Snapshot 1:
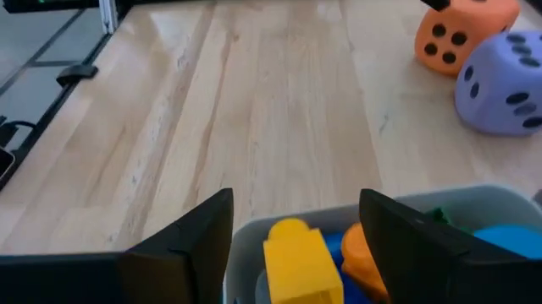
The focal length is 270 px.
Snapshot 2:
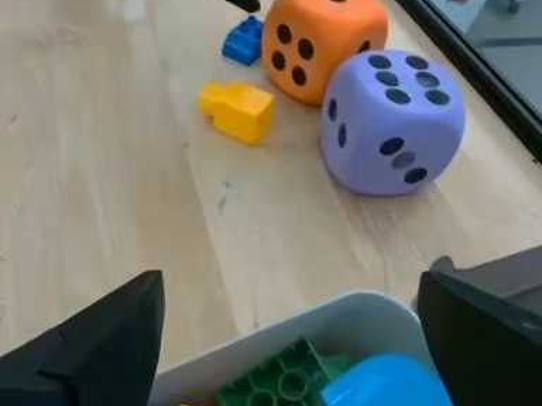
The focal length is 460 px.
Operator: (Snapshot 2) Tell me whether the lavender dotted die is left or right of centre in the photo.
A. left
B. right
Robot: B
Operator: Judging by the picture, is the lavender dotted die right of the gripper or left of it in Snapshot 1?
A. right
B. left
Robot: A
